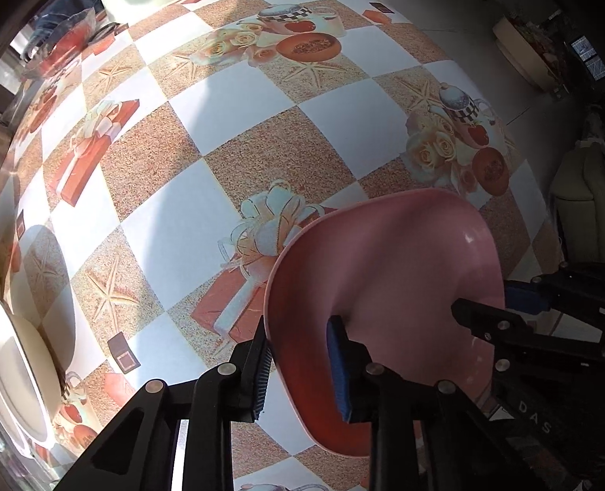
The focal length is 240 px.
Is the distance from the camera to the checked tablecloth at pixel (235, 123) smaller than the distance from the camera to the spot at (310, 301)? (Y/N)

N.

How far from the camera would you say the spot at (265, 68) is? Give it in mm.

Maybe 154 mm.

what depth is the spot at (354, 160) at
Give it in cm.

Around 15.3 cm.

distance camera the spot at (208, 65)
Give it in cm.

Around 15.0 cm.

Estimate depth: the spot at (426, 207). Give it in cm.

The depth is 11.8 cm.

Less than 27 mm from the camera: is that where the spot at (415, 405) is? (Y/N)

N.

